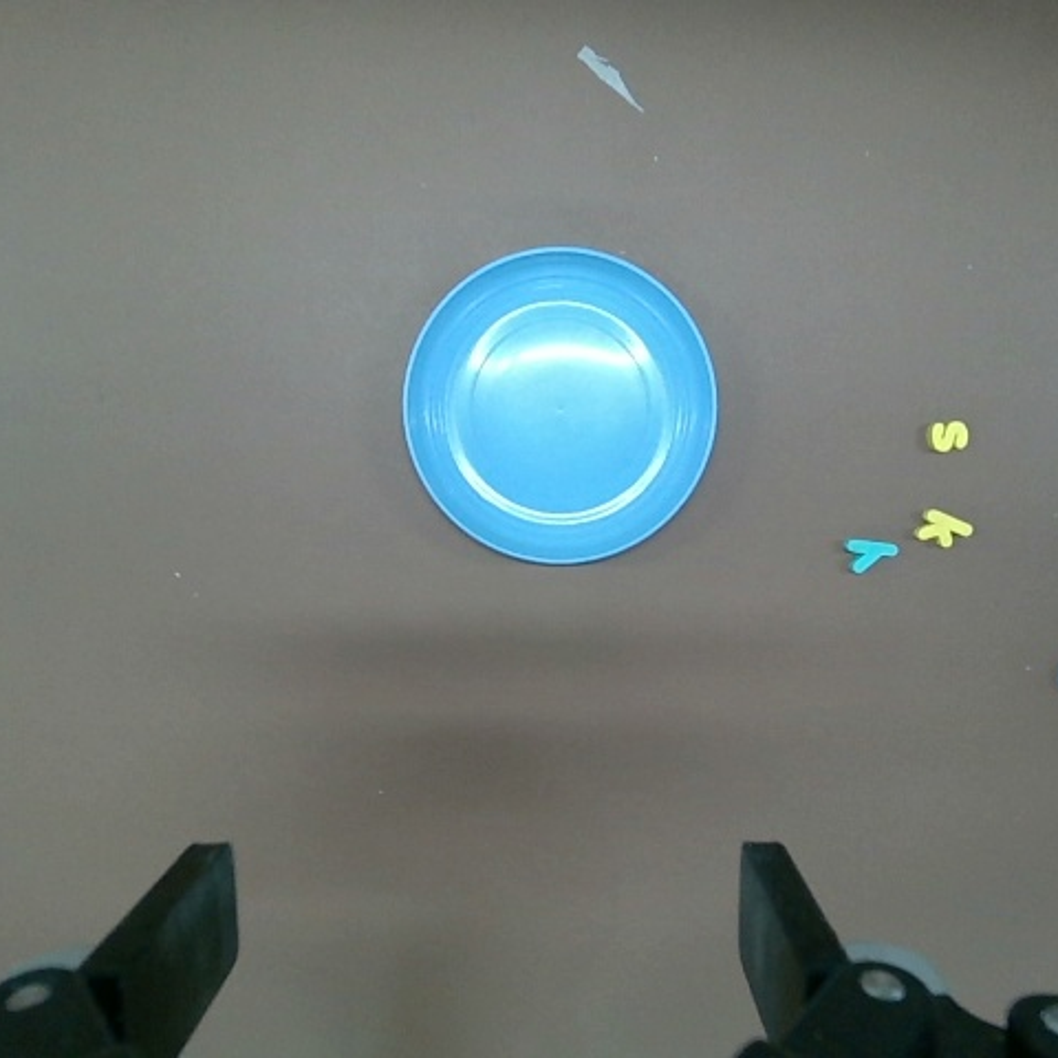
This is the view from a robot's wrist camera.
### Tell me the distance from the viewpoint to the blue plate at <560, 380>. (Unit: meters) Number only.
0.552

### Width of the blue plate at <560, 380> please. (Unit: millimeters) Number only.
196

